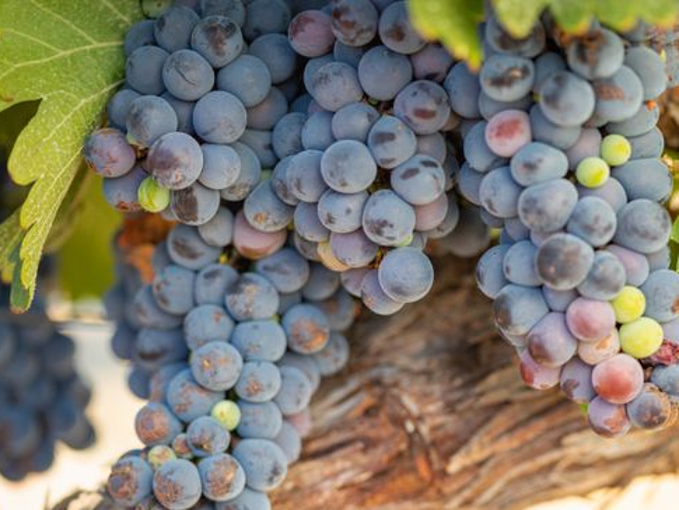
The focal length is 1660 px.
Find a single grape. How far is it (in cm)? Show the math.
Position in the image: (643, 227)
Opposite edges: (616, 231), (671, 222)
Apparent size = √((671 - 616)² + (231 - 222)²) = 56 px
Actual size ≈ 1.4 cm
Depth = focal length × actual size / apparent size = 1660 × 1.4 / 56 = 41.5 cm
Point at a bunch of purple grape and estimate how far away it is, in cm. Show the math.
Position in the image: (581, 213)
Opposite edges: (548, 20), (615, 436)
Apparent size = √((615 - 548)² + (436 - 20)²) = 421 px
Actual size ≈ 10.7 cm
Depth = focal length × actual size / apparent size = 1660 × 10.7 / 421 = 42.2 cm
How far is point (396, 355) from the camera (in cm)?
57.6
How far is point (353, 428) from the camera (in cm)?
55.7
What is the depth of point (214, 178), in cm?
45.7
